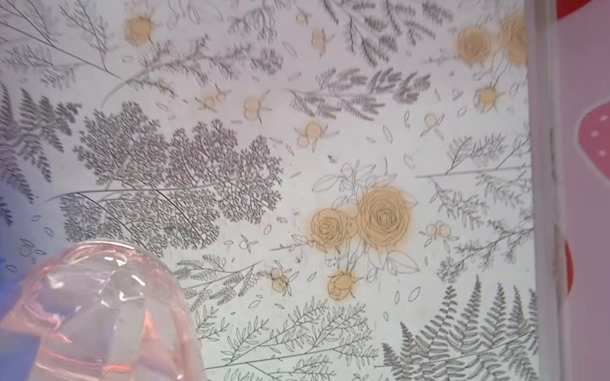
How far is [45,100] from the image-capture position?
0.235m

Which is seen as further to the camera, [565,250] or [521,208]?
[565,250]

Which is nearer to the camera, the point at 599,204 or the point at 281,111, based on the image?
the point at 281,111

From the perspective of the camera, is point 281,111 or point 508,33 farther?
point 508,33

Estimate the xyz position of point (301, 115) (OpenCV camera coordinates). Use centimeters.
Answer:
(-0.6, -4.9, 29.0)

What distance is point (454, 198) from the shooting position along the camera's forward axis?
31.9cm

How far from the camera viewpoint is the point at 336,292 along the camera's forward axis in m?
0.283

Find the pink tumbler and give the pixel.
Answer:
[90, 349]

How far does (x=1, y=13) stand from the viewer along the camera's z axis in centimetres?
23.2

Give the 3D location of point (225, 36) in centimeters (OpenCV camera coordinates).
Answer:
(-5.9, -10.2, 27.9)

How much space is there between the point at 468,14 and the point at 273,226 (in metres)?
0.212

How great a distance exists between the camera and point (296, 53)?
294 mm

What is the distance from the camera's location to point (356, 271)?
11.38 inches

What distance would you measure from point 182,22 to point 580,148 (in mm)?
340

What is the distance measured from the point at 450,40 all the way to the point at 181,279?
0.259 meters

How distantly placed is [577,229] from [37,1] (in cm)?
45.5

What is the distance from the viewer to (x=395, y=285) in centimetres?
29.7

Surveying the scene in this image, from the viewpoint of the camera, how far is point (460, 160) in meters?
0.324
